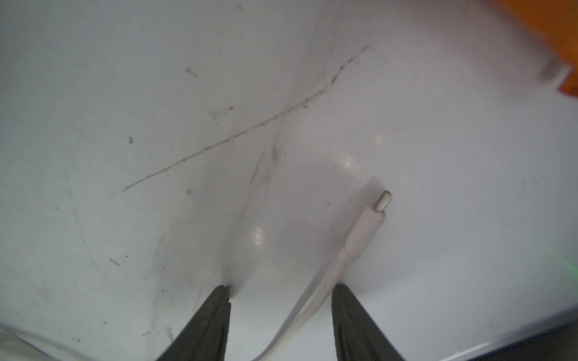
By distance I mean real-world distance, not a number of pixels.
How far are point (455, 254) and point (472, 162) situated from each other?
3.8 centimetres

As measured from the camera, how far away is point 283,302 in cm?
9.9

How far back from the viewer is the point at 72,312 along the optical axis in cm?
10.8

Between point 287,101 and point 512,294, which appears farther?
point 512,294

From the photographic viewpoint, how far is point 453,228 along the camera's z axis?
0.262 ft

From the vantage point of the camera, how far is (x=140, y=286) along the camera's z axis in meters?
0.099

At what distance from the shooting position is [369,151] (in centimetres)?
7.1

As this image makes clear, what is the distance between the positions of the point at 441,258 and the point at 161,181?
118 mm

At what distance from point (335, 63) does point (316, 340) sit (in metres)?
0.123

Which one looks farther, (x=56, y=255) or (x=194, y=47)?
(x=56, y=255)

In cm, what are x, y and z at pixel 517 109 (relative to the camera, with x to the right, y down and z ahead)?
(7.4, -2.1, 6.3)

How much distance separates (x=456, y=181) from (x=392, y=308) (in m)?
0.063

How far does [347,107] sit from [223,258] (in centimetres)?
7.7

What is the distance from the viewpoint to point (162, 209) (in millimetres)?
83

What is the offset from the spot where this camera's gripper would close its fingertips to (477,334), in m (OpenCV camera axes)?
(0.094, 0.021, 0.007)

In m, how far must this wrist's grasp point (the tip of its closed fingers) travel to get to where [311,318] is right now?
0.017

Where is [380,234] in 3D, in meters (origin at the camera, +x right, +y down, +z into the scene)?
(0.041, 0.021, 0.083)

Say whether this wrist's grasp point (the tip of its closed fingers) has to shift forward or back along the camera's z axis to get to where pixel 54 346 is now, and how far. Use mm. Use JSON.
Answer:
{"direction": "forward", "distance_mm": 25}

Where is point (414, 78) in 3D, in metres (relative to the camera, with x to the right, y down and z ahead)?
(0.041, -0.029, 0.062)

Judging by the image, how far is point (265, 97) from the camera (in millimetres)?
66

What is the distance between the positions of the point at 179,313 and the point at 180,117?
9.3cm

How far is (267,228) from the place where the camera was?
0.084m

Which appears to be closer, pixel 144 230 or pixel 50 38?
pixel 50 38

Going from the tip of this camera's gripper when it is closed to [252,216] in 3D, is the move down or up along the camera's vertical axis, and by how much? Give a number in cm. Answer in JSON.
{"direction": "up", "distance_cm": 3.8}

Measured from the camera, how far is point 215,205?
0.081 m
